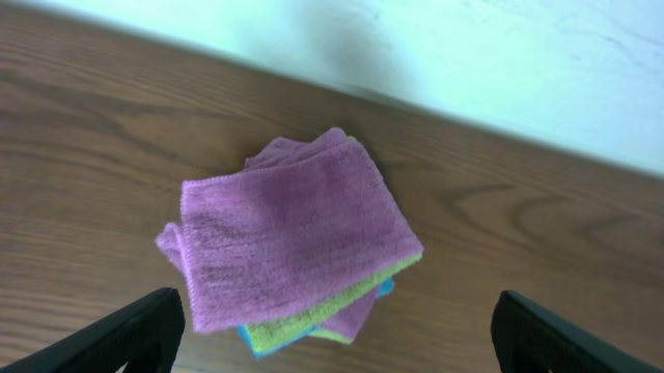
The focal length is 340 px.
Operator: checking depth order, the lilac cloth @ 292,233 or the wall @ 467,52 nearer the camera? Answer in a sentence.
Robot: Comparing the lilac cloth @ 292,233 with the wall @ 467,52, the nearer to the camera is the lilac cloth.
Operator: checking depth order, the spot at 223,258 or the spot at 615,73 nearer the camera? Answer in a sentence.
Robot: Comparing the spot at 223,258 with the spot at 615,73, the nearer to the camera is the spot at 223,258.
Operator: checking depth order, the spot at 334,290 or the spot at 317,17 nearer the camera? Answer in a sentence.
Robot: Comparing the spot at 334,290 with the spot at 317,17, the nearer to the camera is the spot at 334,290.
